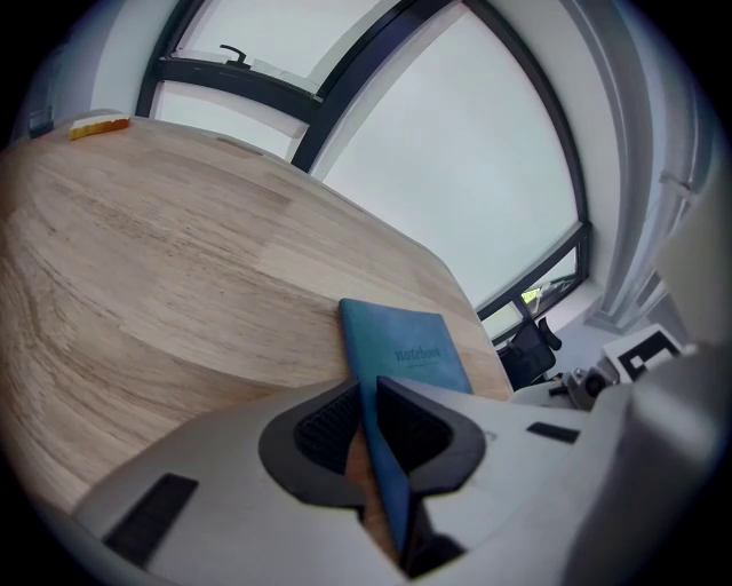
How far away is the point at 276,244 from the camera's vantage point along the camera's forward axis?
0.149 m

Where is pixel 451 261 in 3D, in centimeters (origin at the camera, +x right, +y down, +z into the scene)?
(56.0, -20.3, 104.0)

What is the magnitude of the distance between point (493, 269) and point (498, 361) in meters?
1.065

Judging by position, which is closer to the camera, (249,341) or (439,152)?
(249,341)

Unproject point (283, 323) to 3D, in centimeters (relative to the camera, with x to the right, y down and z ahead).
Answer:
(-5.4, 2.0, 10.8)

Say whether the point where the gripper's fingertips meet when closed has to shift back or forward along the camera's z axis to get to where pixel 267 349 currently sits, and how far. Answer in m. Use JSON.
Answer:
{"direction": "back", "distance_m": 0.018}

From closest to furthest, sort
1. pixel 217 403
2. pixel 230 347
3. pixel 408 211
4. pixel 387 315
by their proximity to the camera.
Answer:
pixel 217 403 → pixel 230 347 → pixel 387 315 → pixel 408 211

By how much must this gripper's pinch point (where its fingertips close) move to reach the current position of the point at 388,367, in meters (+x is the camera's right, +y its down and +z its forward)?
(0.011, 0.008, 0.023)

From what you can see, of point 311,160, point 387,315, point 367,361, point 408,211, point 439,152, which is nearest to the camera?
point 367,361

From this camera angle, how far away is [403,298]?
0.227 metres

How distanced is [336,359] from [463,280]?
4.270 feet

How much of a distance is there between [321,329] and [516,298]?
183.0 centimetres

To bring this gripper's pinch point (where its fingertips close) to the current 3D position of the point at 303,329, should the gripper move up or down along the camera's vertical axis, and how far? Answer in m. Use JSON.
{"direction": "up", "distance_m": 0.028}

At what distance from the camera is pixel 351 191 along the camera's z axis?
723 millimetres

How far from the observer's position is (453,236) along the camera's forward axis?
0.908 m

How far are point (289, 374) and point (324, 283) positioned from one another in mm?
87

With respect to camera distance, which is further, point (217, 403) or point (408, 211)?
point (408, 211)

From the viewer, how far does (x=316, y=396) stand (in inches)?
3.10

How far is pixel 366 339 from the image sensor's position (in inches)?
5.13

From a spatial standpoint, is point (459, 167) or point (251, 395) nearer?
point (251, 395)

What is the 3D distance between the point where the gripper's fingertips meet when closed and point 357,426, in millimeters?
42

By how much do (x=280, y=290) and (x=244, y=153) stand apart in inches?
13.19

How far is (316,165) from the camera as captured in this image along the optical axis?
2.041 ft

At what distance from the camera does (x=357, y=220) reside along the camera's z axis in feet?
1.041

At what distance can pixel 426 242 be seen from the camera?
0.930 metres

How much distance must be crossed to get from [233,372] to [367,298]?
0.441 ft

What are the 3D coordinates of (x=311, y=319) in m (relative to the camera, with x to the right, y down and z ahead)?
(-0.039, 0.020, 0.124)
